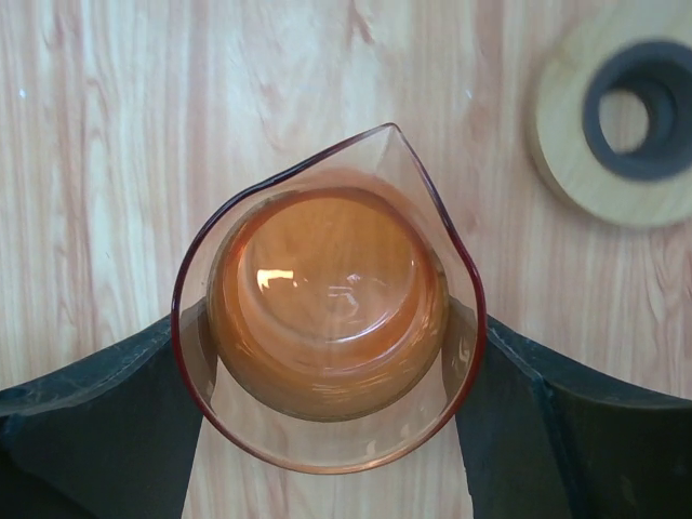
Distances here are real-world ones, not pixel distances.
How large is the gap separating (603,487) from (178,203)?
0.690 ft

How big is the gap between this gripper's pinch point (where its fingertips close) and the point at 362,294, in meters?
0.028

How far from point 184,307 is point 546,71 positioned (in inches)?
7.15

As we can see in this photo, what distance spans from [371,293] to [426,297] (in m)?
0.015

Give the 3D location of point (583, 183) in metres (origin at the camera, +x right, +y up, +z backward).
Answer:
(0.106, 0.034, -0.209)

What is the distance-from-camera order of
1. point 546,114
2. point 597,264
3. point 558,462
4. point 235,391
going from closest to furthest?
point 558,462
point 235,391
point 546,114
point 597,264

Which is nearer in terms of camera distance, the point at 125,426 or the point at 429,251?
the point at 125,426

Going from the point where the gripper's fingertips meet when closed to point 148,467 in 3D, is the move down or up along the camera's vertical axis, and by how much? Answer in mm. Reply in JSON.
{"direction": "down", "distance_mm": 26}

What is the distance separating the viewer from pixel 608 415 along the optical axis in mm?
61

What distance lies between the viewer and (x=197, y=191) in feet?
0.745

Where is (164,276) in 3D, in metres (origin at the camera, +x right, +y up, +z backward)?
(-0.092, -0.008, -0.231)

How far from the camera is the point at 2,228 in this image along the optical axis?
8.87 inches

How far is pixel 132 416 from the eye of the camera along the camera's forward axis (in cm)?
8.7

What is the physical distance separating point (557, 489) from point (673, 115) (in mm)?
210

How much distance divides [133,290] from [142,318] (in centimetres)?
1.5

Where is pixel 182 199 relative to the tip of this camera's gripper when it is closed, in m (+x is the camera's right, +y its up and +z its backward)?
(-0.070, 0.047, -0.078)

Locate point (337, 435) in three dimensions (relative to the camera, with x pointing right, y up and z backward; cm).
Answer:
(-0.2, -4.7, -12.4)

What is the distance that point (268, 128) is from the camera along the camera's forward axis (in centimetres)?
22.5

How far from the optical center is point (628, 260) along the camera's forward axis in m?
0.239

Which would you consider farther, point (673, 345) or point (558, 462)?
point (673, 345)

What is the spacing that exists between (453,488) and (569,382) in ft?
0.642

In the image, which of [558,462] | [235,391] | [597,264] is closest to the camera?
[558,462]

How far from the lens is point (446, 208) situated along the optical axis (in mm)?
232

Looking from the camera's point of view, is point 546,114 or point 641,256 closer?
point 546,114

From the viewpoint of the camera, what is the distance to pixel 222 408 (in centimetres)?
12.1

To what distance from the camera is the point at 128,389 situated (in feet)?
0.279

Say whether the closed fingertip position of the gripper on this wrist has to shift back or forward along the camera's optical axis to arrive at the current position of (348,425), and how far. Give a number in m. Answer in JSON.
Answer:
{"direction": "back", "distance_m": 0.024}
